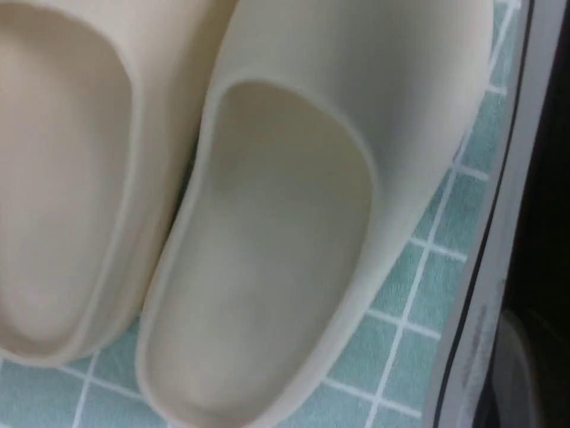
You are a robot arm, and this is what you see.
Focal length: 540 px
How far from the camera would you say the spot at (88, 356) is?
About 11.6 inches.

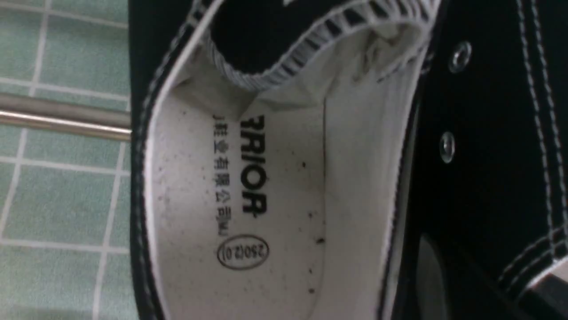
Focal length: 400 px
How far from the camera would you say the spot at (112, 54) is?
About 8.7 inches.

